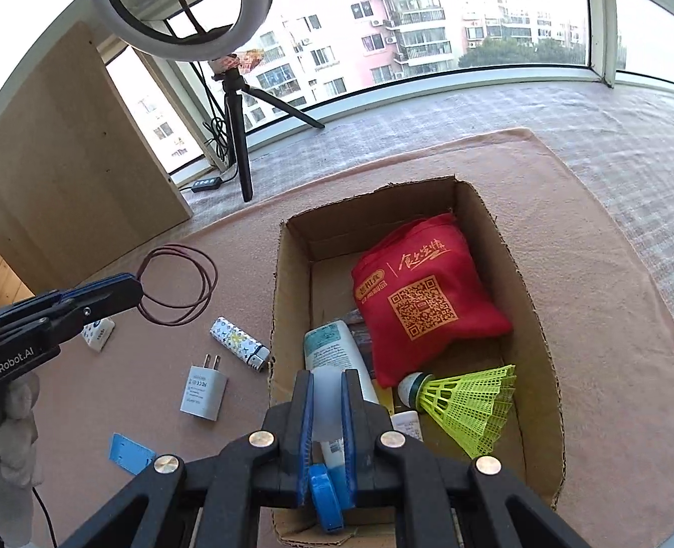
The white charger plug located at (x=202, y=388) — depth in m? Round it. -> 0.25m
Depth to the blue card located at (x=132, y=453), please. (Unit: m) Round it. -> 0.25m
Would you say pixel (x=314, y=133) lies more than 0.85m from where the camera is? -> No
Depth ordering question: the white bottle located at (x=330, y=340) in front of the yellow shuttlecock located at (x=471, y=403) relative to the camera? -> No
What's the depth of the red bag located at (x=426, y=298) in this frame in m? Round it. -> 0.21m
camera to the patterned lighter located at (x=240, y=343) distance pls
(Unit: m) Round it. -> 0.28m
Please report the distance between the lens and pixel (x=100, y=485). (Unit: m) Round it. -> 0.23m
